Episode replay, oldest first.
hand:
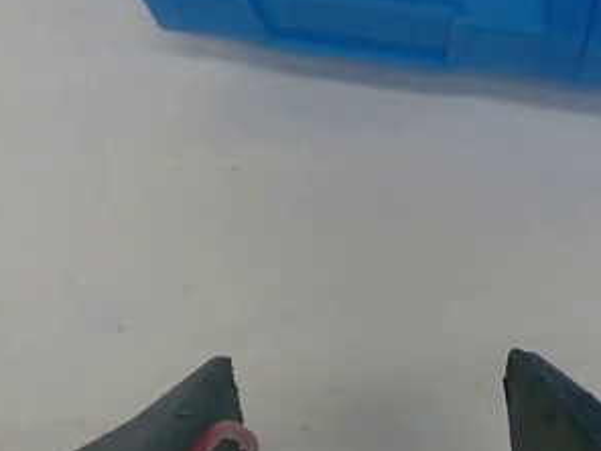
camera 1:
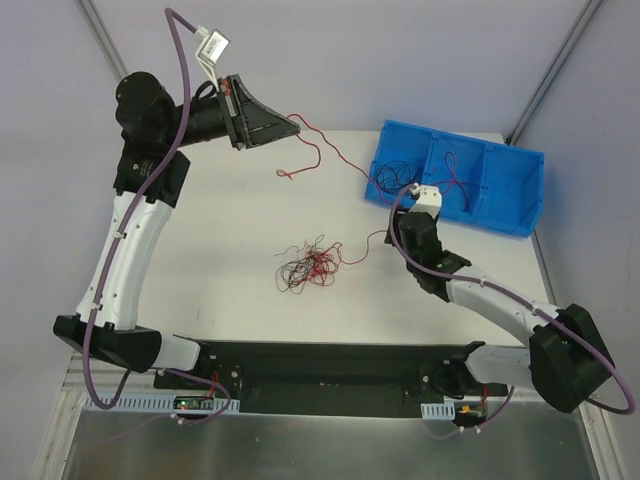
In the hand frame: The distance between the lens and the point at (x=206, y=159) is 31.0 centimetres.
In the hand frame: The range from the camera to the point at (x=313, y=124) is 30.6 centimetres.
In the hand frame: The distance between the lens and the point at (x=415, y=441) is 25.9 centimetres.
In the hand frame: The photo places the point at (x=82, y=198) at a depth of 31.4 centimetres.
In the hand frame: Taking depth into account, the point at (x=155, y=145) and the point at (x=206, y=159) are 2.2 centimetres apart.
